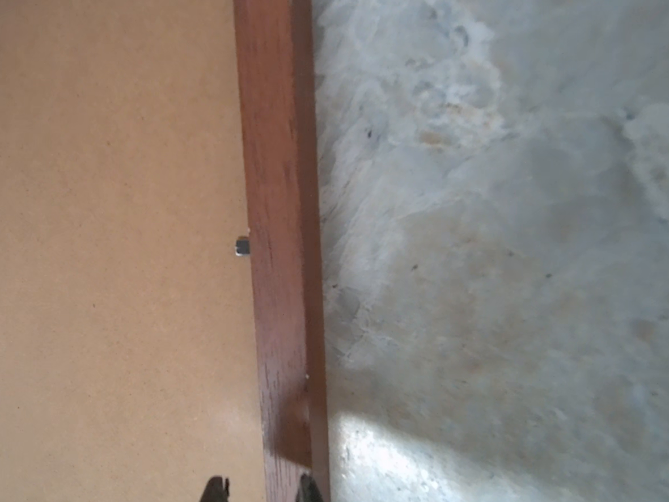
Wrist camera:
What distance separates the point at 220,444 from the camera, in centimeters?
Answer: The depth is 12.1 cm.
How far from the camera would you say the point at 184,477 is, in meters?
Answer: Roughly 0.126 m from the viewpoint.
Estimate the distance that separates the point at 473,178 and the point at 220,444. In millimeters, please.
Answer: I get 107 mm.
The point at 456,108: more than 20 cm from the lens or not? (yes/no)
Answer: No
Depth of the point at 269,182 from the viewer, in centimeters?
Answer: Estimated at 9.8 cm.
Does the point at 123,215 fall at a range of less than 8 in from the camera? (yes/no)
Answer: Yes
